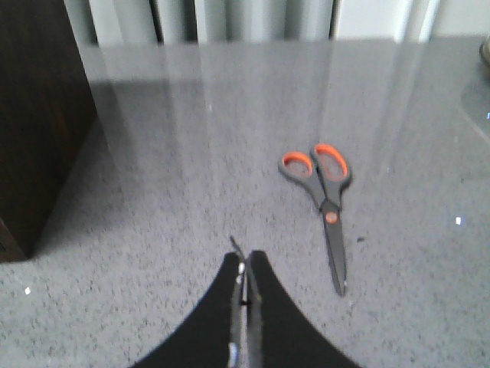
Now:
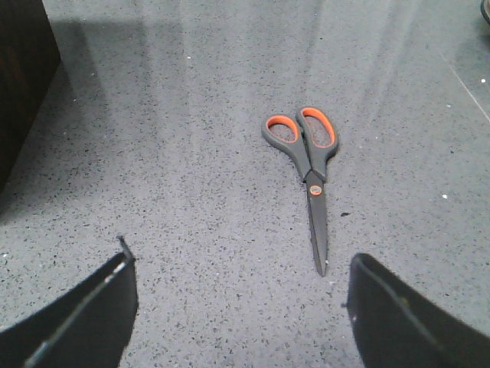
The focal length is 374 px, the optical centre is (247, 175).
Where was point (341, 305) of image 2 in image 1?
[361, 324]
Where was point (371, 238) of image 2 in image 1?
[388, 260]
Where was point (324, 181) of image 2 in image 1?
[339, 209]
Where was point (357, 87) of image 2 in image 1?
[366, 126]
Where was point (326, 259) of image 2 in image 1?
[345, 281]
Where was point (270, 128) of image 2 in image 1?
[286, 164]
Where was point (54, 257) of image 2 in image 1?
[91, 283]
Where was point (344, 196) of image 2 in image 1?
[360, 223]
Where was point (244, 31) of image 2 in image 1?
[259, 83]
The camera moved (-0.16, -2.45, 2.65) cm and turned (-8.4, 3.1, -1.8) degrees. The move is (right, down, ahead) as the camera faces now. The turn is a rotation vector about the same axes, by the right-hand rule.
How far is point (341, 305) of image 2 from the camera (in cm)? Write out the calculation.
Same point in image 1: (361, 324)
Lens distortion: small
With the camera's turn undone = (361, 324) rotated by (8.4, -3.1, 1.8) degrees = (331, 265)
Shift in y = 265 - 305 = -40 px
Pixels from centre = 265 - 175 = 90 px
Depth = (focal length * move down - pixels from centre * move ahead) / shift = (374 * (-2.45) - 90 * 2.65) / (-40) = (-916.3 - 238.5) / (-40) = -1154.8 / (-40) = 28.9 cm
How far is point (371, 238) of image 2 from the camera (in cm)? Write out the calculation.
Same point in image 1: (388, 260)
Lens distortion: small
With the camera's turn undone = (388, 260) rotated by (8.4, -3.1, 1.8) degrees = (361, 207)
Shift in y = 207 - 238 = -31 px
Pixels from centre = 207 - 175 = 32 px
Depth = (focal length * move down - pixels from centre * move ahead) / shift = (374 * (-2.45) - 32 * 2.65) / (-31) = (-916.3 - 84.8) / (-31) = -1001.1 / (-31) = 32.3 cm
